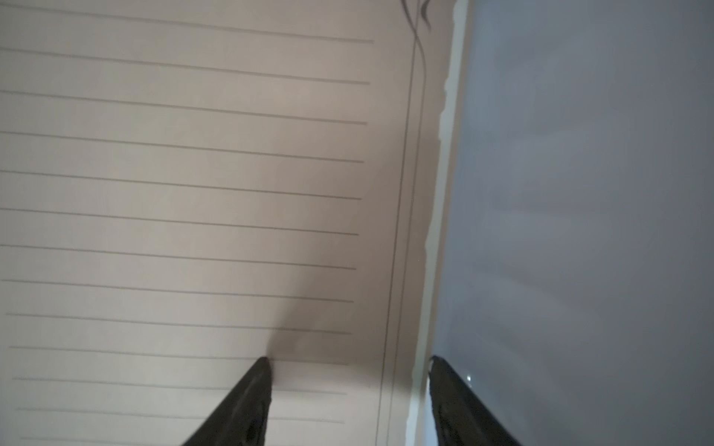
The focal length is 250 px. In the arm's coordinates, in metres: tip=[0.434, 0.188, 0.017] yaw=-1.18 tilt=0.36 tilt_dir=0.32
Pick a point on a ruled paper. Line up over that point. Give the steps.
Ruled paper: pixel (204, 151)
Where the gripper would land: (350, 367)
Error right in the picture ≈ -0.050 m
Error up in the picture ≈ 0.073 m
Picture right, in the arm's axes = (cos(yaw), sin(yaw)) = (cos(-1.18), sin(-1.18)) = (0.381, -0.925)
Picture up, in the arm's axes = (-sin(yaw), cos(yaw)) = (0.925, 0.381)
Move = error right × picture right + error up × picture up = -0.050 × (0.381, -0.925) + 0.073 × (0.925, 0.381) = (0.048, 0.074) m
New position = tip + move = (0.434, 0.188) + (0.048, 0.074) = (0.482, 0.262) m
Distance to move = √(0.048² + 0.074²) = 0.088 m
Lined up before moving (within 0.02 m)? 0.088 ≥ 0.02, so no
